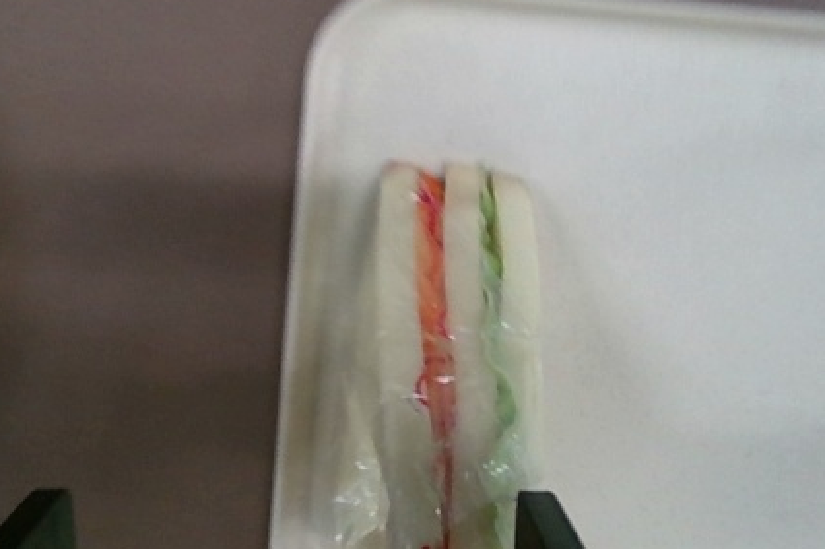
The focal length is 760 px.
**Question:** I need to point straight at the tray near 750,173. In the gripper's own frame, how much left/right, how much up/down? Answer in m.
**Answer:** Right by 0.140 metres; up by 0.066 metres

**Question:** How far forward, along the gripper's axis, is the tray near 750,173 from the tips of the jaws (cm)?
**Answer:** 9.0 centimetres

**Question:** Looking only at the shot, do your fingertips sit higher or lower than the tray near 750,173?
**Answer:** Lower

